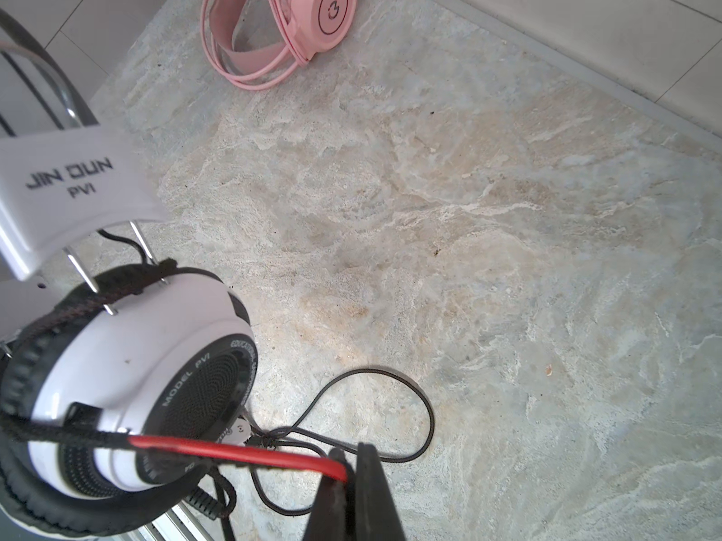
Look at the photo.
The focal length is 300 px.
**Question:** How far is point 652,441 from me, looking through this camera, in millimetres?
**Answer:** Roughly 317 mm.

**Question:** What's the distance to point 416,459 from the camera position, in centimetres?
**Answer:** It's 34.0 cm away.

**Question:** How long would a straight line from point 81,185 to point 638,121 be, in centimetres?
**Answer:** It's about 52.8 cm.

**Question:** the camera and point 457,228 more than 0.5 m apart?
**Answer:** No.

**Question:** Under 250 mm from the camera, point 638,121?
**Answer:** No.

